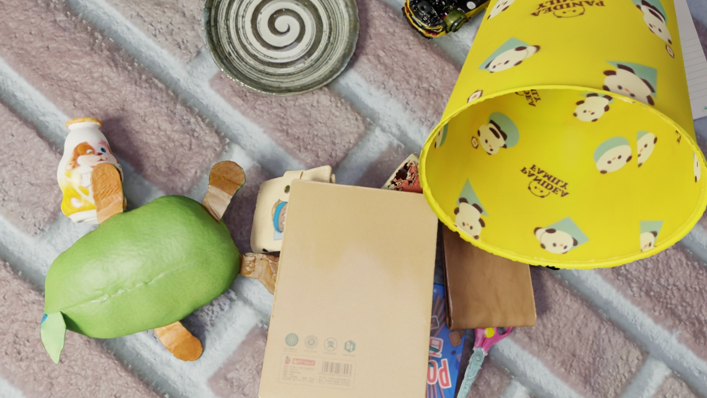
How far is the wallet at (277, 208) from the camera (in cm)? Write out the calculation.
Endpoints: (324, 165), (255, 253)
Actual span ≈ 11.8 cm
Span in the image = sqrt((324 - 255)^2 + (253 - 165)^2) = 112 px
Focal length ≈ 570 px
Depth = focal length * actual span / span in the image = 570 * 11.8 / 112 = 60.1 cm
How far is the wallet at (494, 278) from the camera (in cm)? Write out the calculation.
Endpoints: (454, 232), (454, 329)
Actual span ≈ 10.7 cm
Span in the image = 329 - 232 = 97 px
Depth = focal length * actual span / span in the image = 570 * 10.7 / 97 = 62.9 cm
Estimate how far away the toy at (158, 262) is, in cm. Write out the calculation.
Endpoints: (49, 268), (277, 268)
Actual span ≈ 23.2 cm
Span in the image = 277 - 49 = 228 px
Depth = focal length * actual span / span in the image = 570 * 23.2 / 228 = 58.0 cm
